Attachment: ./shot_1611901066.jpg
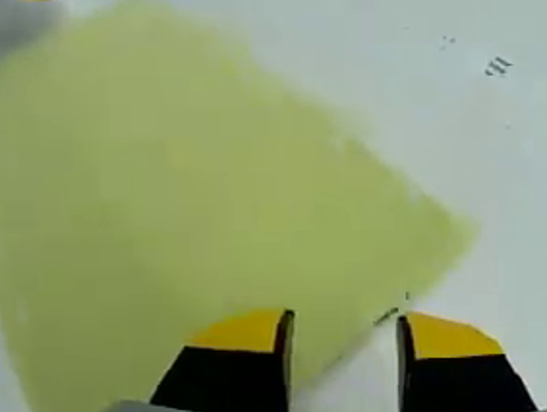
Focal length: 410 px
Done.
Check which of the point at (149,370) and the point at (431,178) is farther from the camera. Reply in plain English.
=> The point at (431,178) is further away.
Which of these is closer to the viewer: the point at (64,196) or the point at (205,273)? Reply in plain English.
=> the point at (205,273)
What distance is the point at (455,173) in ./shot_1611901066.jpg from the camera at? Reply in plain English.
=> It's about 19.8 cm away.
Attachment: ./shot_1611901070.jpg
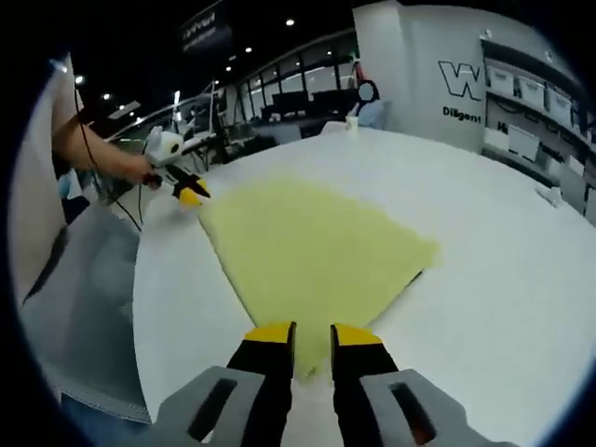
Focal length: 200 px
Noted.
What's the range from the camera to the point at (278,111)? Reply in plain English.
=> Estimated at 244.8 cm.
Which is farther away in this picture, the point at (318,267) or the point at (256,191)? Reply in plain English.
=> That's the point at (256,191).
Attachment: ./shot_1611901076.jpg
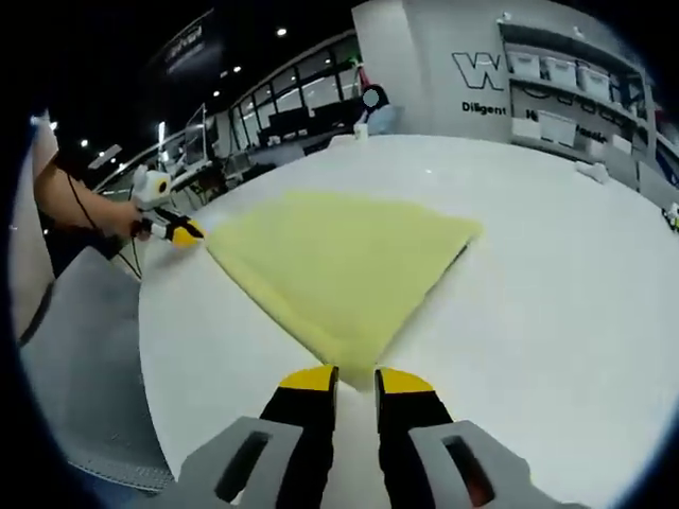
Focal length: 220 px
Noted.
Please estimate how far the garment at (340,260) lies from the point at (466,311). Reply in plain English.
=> Around 12.9 cm.
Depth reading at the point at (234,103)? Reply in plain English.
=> Looks like 444.0 cm.
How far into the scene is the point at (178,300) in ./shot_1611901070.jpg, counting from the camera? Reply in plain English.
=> About 19.7 cm from the camera.
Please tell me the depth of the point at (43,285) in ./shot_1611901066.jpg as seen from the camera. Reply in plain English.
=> 19.0 cm, roughly.
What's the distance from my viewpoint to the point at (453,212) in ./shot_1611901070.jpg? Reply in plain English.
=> Close to 27.3 cm.
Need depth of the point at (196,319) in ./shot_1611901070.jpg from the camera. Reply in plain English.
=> It's roughly 17.5 cm from the lens.
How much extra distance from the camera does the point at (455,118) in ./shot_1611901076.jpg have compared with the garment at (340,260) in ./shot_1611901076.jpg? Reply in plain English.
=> Estimated 172.2 cm.
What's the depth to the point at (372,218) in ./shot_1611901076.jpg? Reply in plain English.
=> 28.1 cm.
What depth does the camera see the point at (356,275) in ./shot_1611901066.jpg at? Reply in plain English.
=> About 17.5 cm.
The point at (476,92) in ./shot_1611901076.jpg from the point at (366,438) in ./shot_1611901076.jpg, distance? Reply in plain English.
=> It comes to 280.1 cm.
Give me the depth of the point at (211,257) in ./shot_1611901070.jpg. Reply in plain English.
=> Somewhere near 25.8 cm.
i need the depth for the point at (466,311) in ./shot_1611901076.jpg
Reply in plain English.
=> The point at (466,311) in ./shot_1611901076.jpg sits about 15.0 cm away.
